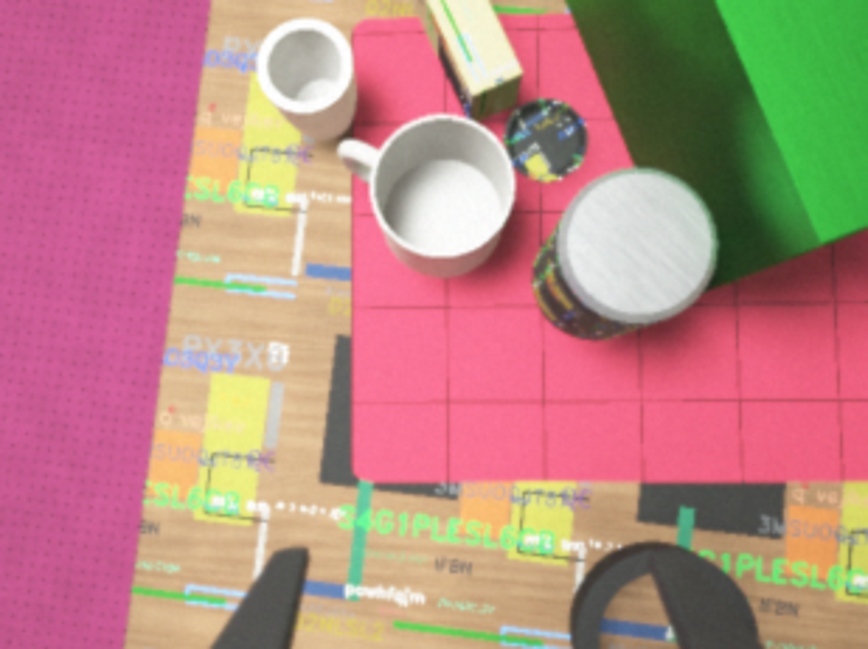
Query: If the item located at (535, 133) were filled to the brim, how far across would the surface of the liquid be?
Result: About 46 mm
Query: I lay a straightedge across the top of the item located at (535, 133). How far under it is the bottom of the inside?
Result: About 6 mm
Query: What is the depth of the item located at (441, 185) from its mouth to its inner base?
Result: About 67 mm
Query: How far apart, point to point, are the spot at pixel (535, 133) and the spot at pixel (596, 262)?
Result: About 149 mm
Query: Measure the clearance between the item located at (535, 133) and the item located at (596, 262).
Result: About 28 mm
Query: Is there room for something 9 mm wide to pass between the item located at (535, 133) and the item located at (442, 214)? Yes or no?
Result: Yes
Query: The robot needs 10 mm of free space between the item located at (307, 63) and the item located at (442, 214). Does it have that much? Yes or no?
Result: Yes
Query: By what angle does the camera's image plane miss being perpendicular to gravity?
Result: About 6 deg
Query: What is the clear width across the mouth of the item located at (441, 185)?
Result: About 73 mm
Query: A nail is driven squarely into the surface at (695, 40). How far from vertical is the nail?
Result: About 90 deg
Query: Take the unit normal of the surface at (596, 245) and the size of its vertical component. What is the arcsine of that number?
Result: About 90 deg
